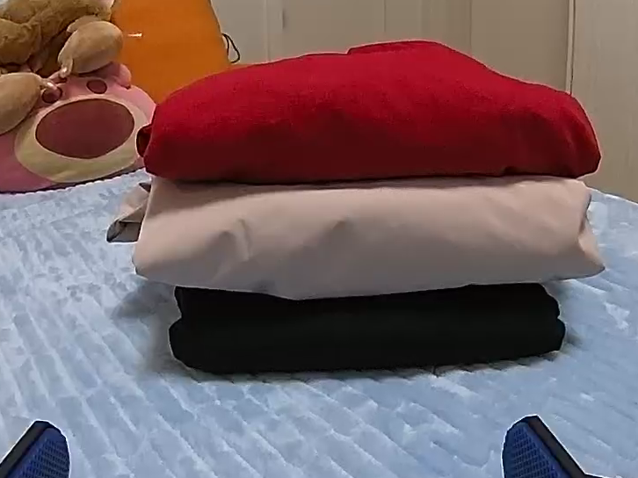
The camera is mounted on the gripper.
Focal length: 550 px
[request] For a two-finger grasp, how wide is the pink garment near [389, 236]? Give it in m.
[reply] Roughly 0.070 metres
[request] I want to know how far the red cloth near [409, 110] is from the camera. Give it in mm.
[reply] Roughly 314 millimetres
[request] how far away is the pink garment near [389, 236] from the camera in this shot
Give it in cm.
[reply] Roughly 32.2 centimetres
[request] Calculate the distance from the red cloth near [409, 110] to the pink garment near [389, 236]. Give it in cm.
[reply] Roughly 7.8 centimetres
